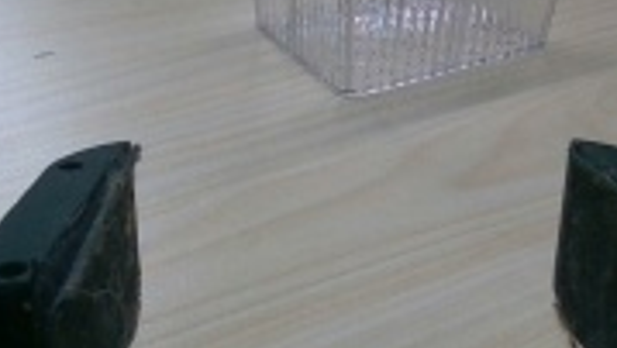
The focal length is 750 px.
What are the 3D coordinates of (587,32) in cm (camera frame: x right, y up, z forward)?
(12.0, 6.1, 32.4)

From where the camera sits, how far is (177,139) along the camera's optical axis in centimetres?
24.8

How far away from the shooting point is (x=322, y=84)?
0.28m

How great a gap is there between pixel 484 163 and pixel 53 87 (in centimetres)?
15.9

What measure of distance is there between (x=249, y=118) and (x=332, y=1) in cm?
5.0

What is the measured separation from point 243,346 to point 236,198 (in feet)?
0.19

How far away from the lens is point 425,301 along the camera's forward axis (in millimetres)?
187

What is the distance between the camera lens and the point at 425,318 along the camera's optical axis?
183 millimetres

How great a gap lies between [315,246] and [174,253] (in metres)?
0.04

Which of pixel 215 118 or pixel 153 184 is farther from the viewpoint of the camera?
pixel 215 118

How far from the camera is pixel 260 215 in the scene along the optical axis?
21.4cm

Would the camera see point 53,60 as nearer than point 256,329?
No

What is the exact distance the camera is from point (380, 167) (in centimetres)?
23.6

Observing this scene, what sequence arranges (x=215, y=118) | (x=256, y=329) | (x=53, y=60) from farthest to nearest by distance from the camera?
(x=53, y=60) > (x=215, y=118) > (x=256, y=329)

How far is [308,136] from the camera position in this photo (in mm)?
250

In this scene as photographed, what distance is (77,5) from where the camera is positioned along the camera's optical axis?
346 mm

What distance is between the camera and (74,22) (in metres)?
0.33

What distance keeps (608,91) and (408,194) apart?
105 millimetres

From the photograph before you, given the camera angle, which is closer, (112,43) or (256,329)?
(256,329)

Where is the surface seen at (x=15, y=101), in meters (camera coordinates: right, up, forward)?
(-0.107, 0.027, 0.269)

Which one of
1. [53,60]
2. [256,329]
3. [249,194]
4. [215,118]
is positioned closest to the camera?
[256,329]

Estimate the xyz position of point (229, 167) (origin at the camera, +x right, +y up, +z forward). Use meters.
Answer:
(-0.025, 0.002, 0.235)

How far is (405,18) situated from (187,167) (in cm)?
9.2
